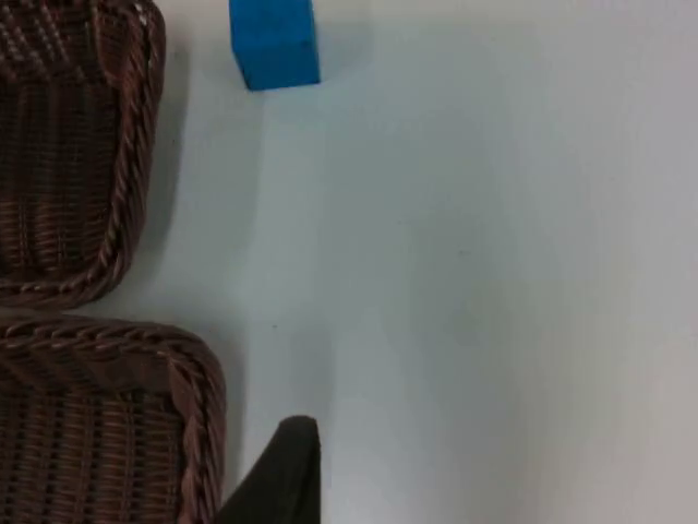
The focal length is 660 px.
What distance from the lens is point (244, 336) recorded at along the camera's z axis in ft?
1.327

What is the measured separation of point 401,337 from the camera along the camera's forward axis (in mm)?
398

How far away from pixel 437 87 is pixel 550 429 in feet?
0.767

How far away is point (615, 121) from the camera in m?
0.435

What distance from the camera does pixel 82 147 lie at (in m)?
0.438

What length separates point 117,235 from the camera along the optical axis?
361 mm

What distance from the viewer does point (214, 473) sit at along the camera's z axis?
317 millimetres

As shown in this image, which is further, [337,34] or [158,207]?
[337,34]

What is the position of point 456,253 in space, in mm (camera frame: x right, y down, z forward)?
(67, -17, 413)

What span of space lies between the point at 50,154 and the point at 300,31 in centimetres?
18.1

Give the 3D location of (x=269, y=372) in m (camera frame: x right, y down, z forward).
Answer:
(-0.047, 0.055, 0.397)

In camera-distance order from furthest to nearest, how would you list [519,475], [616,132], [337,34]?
[337,34] → [616,132] → [519,475]

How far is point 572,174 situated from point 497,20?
5.03 inches

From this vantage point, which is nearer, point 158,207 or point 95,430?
point 95,430

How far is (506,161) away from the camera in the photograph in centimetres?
43.1

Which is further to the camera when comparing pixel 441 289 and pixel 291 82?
pixel 291 82

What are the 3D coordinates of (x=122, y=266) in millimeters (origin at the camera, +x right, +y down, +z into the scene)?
(-120, -7, 357)

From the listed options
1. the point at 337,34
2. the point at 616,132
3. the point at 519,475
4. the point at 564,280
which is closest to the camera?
the point at 519,475

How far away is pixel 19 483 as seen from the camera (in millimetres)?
376

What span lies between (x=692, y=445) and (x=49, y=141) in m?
0.432

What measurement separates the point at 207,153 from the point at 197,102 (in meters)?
0.041

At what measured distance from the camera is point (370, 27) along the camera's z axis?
472 millimetres

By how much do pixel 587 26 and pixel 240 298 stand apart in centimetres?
30.1
